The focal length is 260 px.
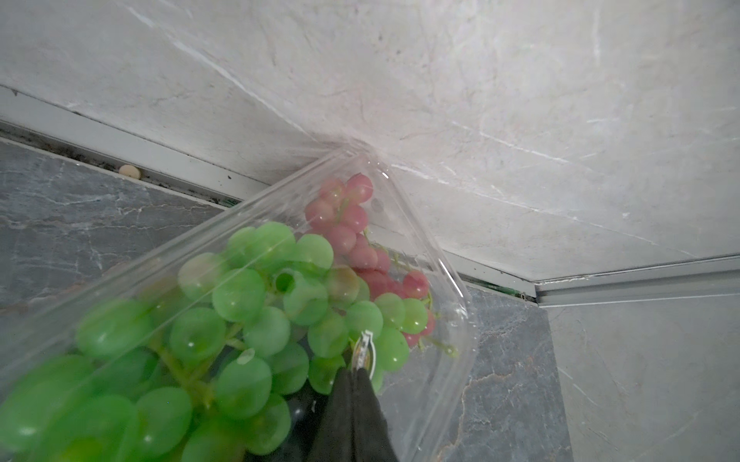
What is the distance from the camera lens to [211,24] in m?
0.109

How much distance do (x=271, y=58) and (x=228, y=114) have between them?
50 mm

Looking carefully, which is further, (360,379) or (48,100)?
(48,100)

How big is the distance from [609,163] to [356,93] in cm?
16.9

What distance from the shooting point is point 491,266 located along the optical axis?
0.363m

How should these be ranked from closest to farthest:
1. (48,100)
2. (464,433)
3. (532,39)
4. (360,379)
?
1. (360,379)
2. (532,39)
3. (48,100)
4. (464,433)

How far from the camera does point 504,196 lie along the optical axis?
208mm

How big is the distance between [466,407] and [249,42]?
318mm

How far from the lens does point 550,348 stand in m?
0.374

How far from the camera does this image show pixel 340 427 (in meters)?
0.066

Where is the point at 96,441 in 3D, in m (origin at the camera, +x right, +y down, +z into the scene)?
(-0.068, 0.051, 0.067)

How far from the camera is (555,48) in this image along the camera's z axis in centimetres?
10.8

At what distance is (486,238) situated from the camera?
0.924ft

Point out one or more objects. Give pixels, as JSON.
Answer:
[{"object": "green grape box", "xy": [239, 300]}, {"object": "single sticker", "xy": [365, 351]}]

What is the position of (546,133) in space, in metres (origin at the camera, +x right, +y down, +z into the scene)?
(0.110, -0.053, 0.148)

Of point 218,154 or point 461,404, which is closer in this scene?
point 218,154

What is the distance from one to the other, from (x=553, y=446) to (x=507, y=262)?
211 millimetres

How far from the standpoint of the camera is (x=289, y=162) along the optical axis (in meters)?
0.188
